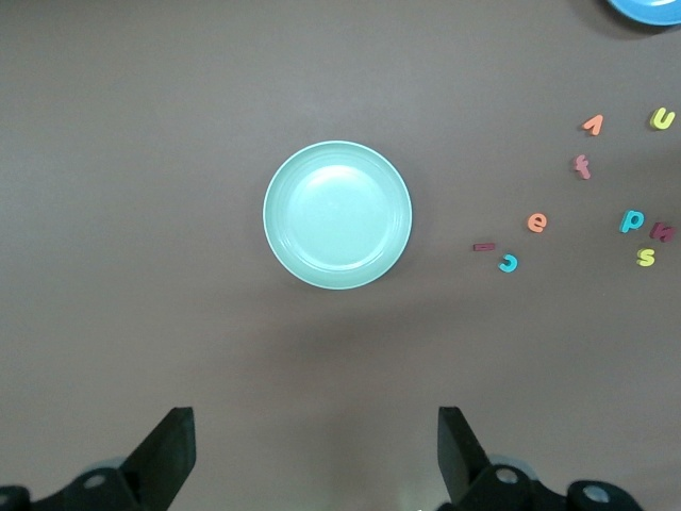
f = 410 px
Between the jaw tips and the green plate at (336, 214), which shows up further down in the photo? the jaw tips
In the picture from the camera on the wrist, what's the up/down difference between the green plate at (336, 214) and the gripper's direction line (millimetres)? 89 mm up
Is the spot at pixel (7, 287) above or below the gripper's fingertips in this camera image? above
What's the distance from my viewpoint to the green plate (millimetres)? ~565 mm
